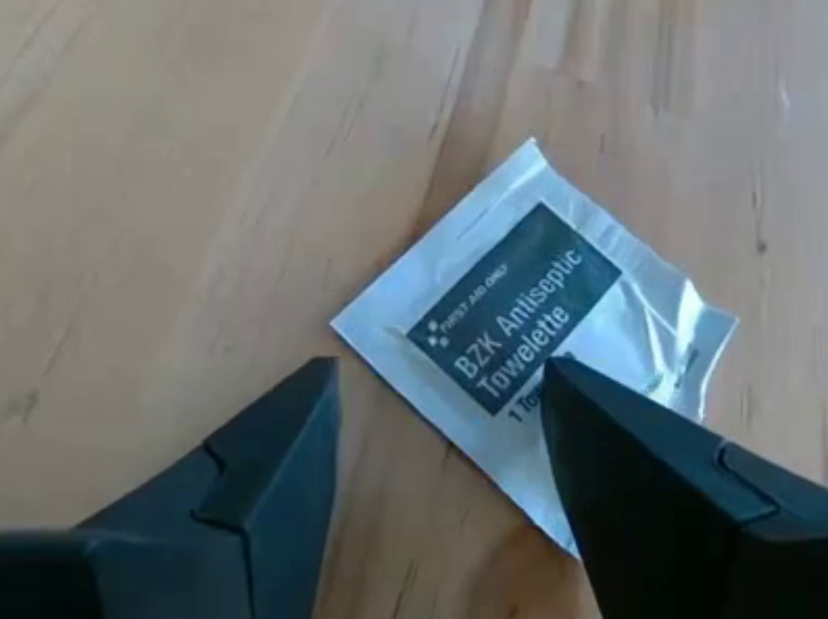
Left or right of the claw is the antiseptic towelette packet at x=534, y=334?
The answer is right.
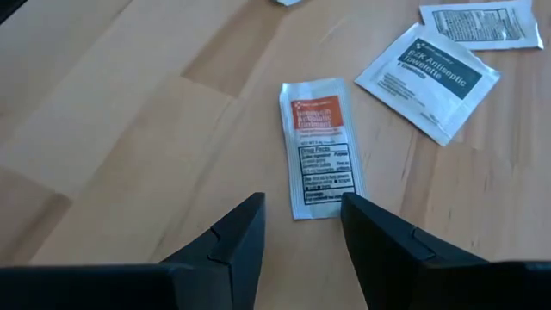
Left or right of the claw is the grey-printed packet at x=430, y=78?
The answer is right.
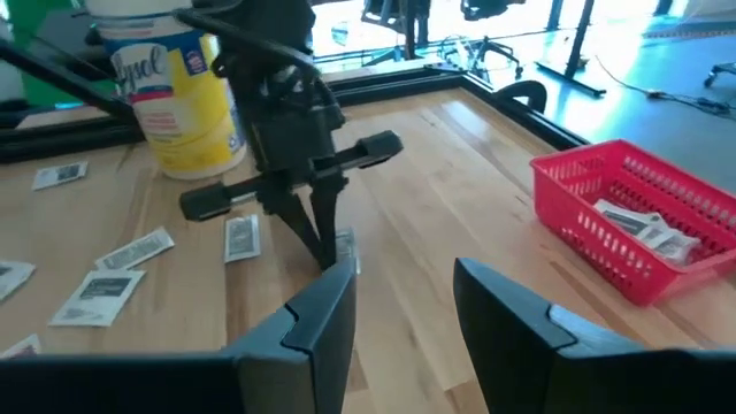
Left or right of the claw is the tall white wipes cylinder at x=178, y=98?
The answer is left.
